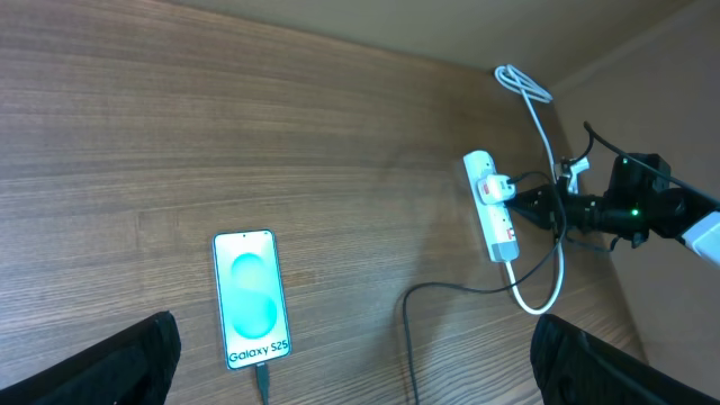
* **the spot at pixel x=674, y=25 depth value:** 74 cm
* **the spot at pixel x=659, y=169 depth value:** 52 cm
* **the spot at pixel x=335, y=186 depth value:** 52 cm
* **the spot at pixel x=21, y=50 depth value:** 37 cm
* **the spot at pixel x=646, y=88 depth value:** 78 cm
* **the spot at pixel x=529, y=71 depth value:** 86 cm
